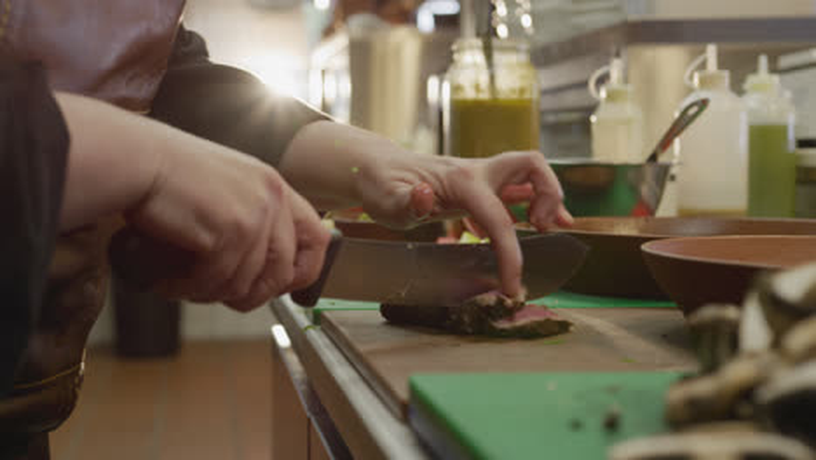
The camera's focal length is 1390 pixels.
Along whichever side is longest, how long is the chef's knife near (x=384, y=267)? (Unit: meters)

0.38 m

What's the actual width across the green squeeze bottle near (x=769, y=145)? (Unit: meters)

0.05 m

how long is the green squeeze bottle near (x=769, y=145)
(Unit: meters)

0.19 m

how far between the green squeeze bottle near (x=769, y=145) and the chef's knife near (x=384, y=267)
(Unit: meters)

0.69 m

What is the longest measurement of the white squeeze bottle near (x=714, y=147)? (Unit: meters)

0.19 m

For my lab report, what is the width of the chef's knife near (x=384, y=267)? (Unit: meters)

0.05 m

